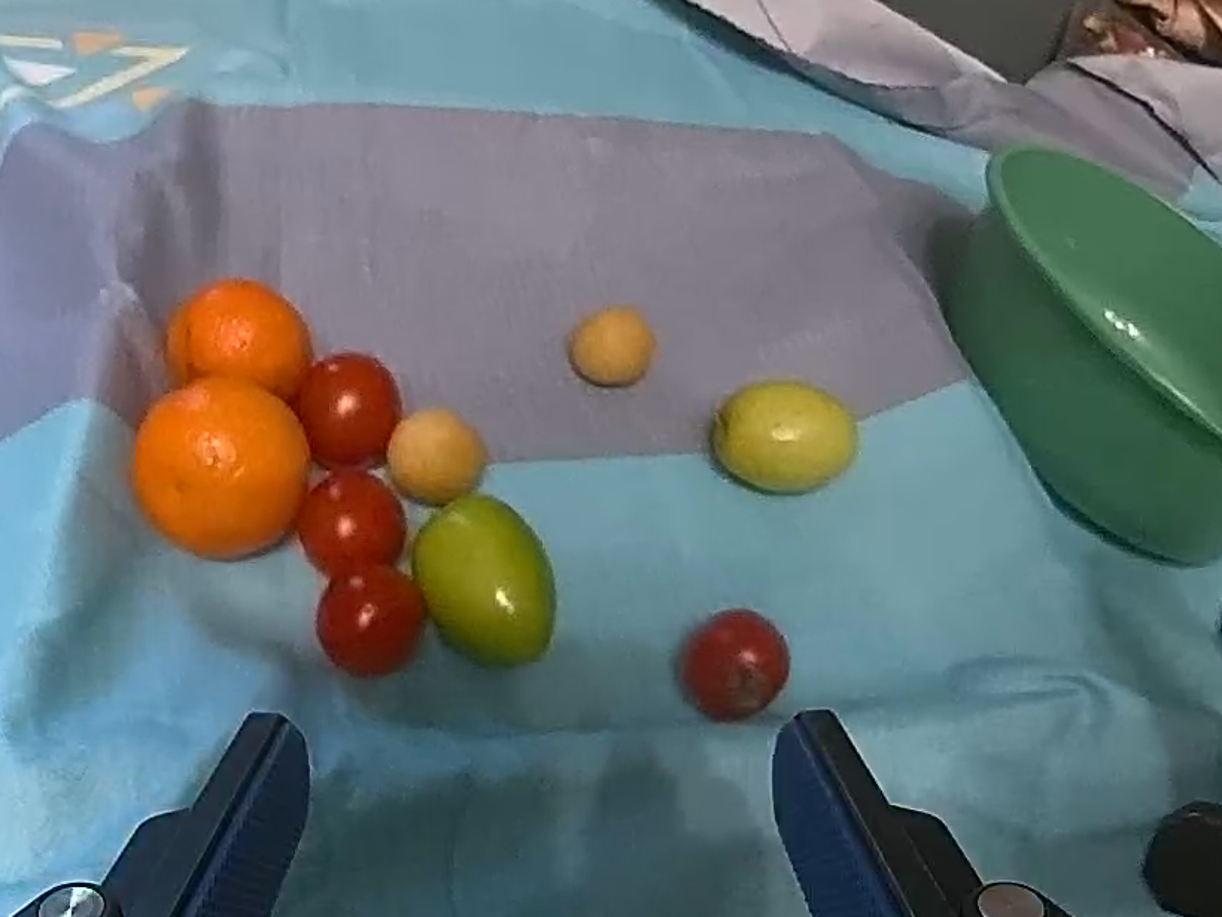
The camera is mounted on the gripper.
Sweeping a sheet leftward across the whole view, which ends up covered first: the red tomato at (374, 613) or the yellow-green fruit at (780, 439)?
The yellow-green fruit
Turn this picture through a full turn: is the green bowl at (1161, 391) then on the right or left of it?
Right
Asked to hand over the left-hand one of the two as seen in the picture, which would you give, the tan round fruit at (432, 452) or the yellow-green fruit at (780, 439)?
The tan round fruit
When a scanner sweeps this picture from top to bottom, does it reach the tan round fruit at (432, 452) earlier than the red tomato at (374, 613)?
Yes
